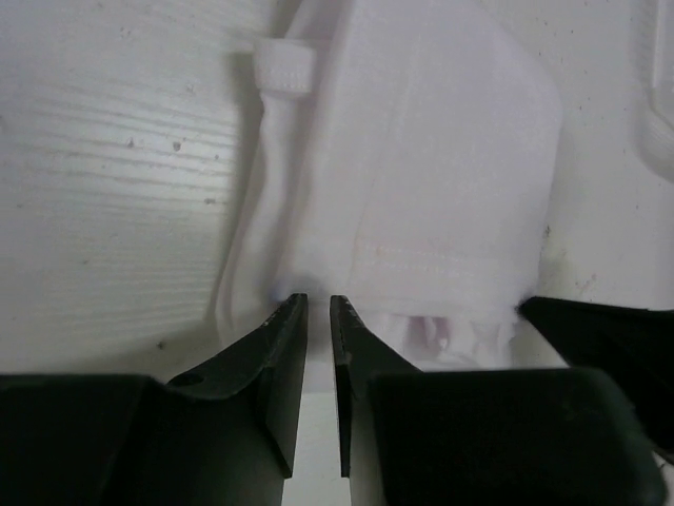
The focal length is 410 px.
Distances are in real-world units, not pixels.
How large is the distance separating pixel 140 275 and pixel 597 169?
36.9 centimetres

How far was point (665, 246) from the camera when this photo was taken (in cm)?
48.6

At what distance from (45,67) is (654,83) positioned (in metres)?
0.534

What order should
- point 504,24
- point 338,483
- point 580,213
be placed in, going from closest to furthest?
point 338,483 → point 504,24 → point 580,213

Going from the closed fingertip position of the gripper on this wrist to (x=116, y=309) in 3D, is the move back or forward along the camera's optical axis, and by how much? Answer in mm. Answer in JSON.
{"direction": "back", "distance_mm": 28}

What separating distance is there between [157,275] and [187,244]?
14 millimetres

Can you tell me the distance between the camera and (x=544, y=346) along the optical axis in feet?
0.974

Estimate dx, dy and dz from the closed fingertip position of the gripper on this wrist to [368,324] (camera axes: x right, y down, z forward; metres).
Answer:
(0.021, 0.010, 0.020)

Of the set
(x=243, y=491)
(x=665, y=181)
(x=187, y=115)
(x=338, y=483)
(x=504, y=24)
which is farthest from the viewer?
(x=665, y=181)

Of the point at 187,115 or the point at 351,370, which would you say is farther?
the point at 187,115

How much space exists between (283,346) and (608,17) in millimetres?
411

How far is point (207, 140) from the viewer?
0.446ft

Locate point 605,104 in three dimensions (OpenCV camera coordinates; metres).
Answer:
(0.236, -0.132, 0.347)

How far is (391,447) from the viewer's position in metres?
0.032

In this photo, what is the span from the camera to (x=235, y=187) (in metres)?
0.143

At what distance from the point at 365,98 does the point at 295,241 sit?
0.189 ft

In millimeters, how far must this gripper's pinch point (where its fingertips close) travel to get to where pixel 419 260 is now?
53

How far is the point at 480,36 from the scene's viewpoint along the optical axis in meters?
0.174

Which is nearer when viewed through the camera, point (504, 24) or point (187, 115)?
point (187, 115)

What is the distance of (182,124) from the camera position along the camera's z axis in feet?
0.428

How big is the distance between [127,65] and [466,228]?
148 millimetres

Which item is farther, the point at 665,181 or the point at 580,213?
the point at 665,181

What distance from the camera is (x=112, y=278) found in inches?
4.73

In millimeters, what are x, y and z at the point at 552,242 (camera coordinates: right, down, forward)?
(163, -12, 297)

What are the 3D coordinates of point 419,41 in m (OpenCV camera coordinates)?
(0.035, -0.084, 0.158)

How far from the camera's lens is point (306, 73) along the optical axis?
0.464ft

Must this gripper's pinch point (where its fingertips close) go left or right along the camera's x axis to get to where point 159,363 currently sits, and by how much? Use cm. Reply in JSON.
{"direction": "left", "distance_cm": 4.9}
